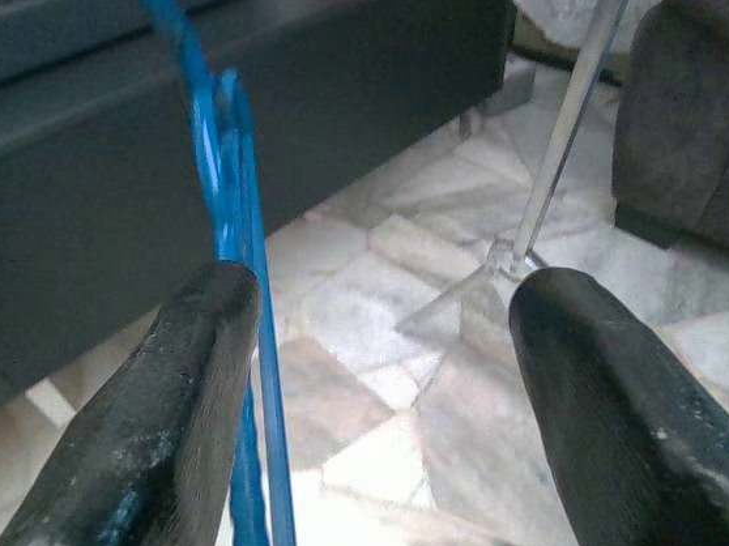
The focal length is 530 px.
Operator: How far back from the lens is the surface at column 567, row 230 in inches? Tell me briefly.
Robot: It's about 44.7 inches away.
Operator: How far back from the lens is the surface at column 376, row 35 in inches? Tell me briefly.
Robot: It's about 32.5 inches away.
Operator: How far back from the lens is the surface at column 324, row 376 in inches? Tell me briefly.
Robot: It's about 36.4 inches away.
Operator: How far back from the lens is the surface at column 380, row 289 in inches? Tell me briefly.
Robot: It's about 41.5 inches away.
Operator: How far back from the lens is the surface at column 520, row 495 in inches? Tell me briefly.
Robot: It's about 30.3 inches away.
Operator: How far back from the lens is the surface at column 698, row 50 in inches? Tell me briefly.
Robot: It's about 33.2 inches away.
